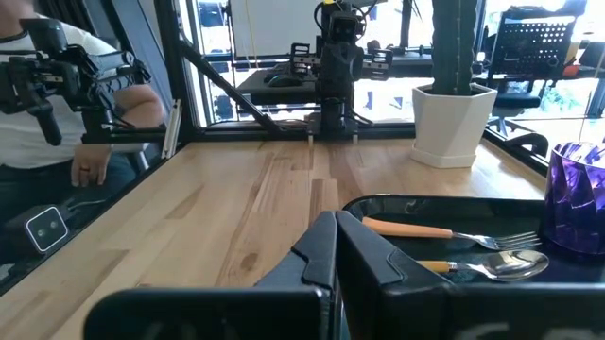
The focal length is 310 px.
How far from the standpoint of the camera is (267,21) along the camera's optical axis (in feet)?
9.111

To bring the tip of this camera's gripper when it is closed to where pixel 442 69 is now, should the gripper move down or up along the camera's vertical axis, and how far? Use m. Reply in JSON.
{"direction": "up", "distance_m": 0.202}

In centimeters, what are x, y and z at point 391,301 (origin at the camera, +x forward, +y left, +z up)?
(5.4, -1.5, -2.3)

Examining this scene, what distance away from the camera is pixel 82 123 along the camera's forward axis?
2.608 feet

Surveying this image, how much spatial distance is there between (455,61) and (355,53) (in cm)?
17.4

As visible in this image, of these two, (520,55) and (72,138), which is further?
(520,55)

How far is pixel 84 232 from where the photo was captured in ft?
1.386

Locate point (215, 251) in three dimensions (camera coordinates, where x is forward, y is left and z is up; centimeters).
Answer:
(37.8, 11.5, -10.0)

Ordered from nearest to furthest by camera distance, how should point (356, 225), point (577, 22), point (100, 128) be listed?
point (356, 225) → point (100, 128) → point (577, 22)

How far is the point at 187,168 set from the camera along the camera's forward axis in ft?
2.041

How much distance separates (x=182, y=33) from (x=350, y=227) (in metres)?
0.732

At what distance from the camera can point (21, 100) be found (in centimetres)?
55.3

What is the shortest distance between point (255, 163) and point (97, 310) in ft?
2.003

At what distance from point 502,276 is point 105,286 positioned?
422 mm

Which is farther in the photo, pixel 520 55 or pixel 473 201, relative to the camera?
pixel 520 55

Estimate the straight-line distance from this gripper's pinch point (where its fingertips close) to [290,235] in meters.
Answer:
0.305

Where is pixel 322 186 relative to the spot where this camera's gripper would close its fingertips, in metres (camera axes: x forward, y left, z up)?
(0.421, -0.015, -0.008)

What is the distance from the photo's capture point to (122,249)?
0.387 metres

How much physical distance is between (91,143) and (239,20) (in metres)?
2.373

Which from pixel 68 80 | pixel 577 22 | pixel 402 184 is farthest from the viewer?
pixel 577 22

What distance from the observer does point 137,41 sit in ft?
8.465

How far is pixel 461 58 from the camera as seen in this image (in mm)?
527

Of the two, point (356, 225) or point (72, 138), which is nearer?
point (356, 225)

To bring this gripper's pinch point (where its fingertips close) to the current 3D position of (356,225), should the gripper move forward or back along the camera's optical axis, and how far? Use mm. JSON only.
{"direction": "back", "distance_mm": 19}

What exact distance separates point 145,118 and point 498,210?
2.810 ft

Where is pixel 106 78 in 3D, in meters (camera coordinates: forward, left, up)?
(0.718, 0.474, 0.220)

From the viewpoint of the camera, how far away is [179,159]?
66.9 cm
